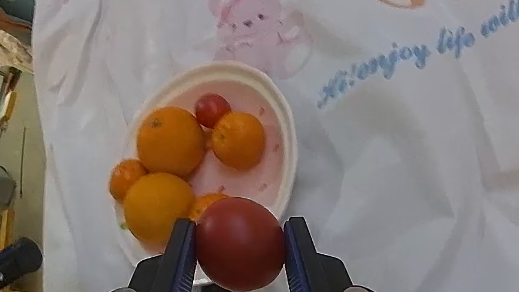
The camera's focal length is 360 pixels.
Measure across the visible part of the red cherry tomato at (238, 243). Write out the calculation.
Actual size: about 3.2 cm
Opposite edges: (234, 197), (244, 291)
Apparent size = sqrt((244 - 234)^2 + (291 - 197)^2) = 95 px
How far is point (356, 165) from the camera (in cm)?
23.8
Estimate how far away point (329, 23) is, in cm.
28.3
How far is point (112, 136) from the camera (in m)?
0.389
